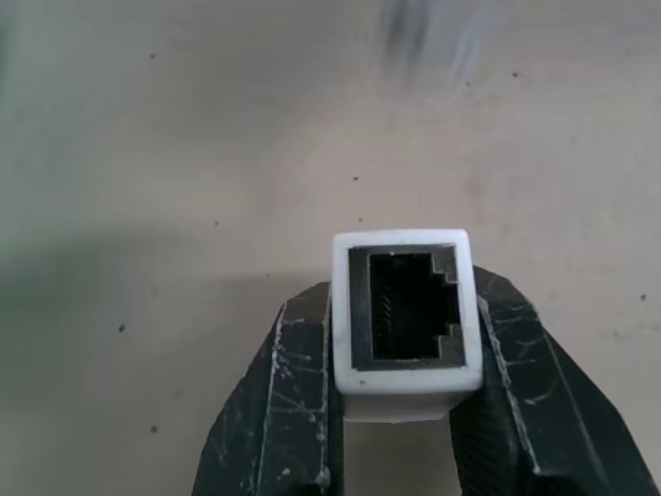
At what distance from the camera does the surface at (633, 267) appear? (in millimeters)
The surface at (633, 267) has a depth from the camera of 109 millimeters.
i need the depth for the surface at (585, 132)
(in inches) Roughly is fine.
Measured from the camera, the surface at (585, 132) is 5 inches away.
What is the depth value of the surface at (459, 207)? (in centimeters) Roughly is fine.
The surface at (459, 207) has a depth from the camera of 12 centimeters.
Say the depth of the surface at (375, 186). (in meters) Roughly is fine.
Measured from the camera, the surface at (375, 186) is 0.12 meters away.
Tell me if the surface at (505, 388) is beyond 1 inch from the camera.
Yes.
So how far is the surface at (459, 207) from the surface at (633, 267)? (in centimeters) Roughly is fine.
The Euclidean distance from the surface at (459, 207) to the surface at (633, 267) measures 3 centimeters.
